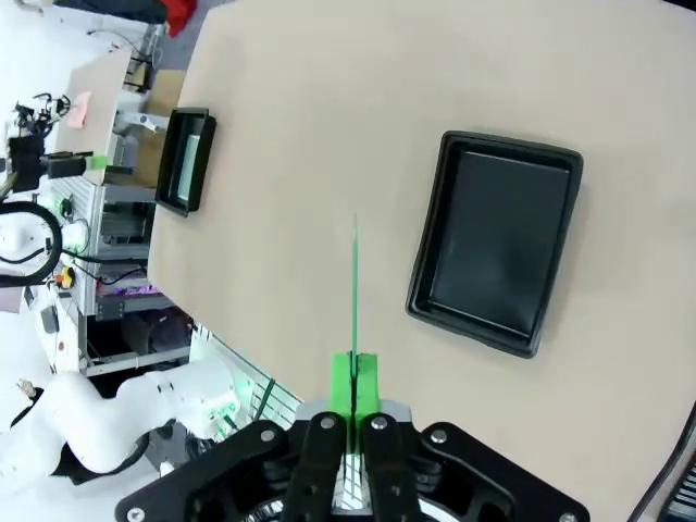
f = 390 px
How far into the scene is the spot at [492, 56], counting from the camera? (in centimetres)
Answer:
about 35.4 centimeters
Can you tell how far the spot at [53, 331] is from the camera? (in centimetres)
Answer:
about 173.5 centimeters
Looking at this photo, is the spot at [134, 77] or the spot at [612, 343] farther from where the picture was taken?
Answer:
the spot at [134, 77]
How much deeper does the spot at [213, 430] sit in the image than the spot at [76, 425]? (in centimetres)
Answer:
about 26.7 centimeters
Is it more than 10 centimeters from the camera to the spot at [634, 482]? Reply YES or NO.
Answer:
YES
